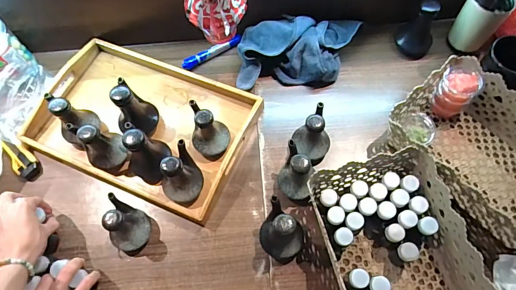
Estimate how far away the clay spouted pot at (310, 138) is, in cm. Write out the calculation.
Opposite edges: (323, 103), (292, 140)
Real size across the view ≈ 8.3 cm
Size in pixels = √((323 - 292)² + (140 - 103)²) = 48 px
Focal length ≈ 350 px
Depth = focal length · real size / size in pixels = 350 · 8.3 / 48 = 60.5 cm
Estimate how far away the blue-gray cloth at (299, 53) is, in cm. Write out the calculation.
Opposite edges: (237, 45), (351, 40)
Real size across the view ≈ 22.3 cm
Size in pixels = √((351 - 237)² + (45 - 40)²) = 114 px
Depth = focal length · real size / size in pixels = 350 · 22.3 / 114 = 68.5 cm
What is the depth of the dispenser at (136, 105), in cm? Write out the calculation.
Opposite edges: (109, 93), (154, 132)
Real size across the view ≈ 10.6 cm
Size in pixels = √((154 - 109)² + (132 - 93)²) = 60 px
Depth = focal length · real size / size in pixels = 350 · 10.6 / 60 = 61.8 cm
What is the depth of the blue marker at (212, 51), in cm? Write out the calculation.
Opposite edges: (181, 67), (241, 37)
Real size across the view ≈ 13.8 cm
Size in pixels = √((241 - 181)² + (67 - 37)²) = 67 px
Depth = focal length · real size / size in pixels = 350 · 13.8 / 67 = 72.1 cm
